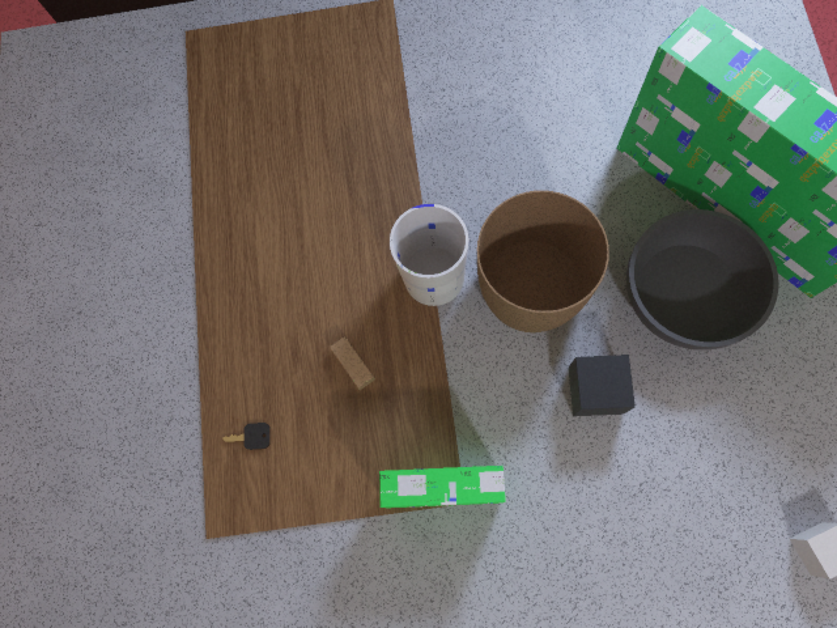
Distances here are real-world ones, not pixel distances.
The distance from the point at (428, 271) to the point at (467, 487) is 23 cm.
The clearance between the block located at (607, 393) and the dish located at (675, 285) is 4 cm.
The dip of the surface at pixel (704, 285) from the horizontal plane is 0°.
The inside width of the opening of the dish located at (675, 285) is 12 cm.
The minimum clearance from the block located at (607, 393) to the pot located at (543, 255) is 3 cm.
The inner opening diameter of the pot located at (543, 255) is 11 cm.
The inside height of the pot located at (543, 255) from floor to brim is 10 cm.
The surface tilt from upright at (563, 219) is 3°.
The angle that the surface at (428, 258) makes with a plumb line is 90°.
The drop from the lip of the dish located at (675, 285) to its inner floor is 4 cm.
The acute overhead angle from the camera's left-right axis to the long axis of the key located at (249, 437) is 4°.
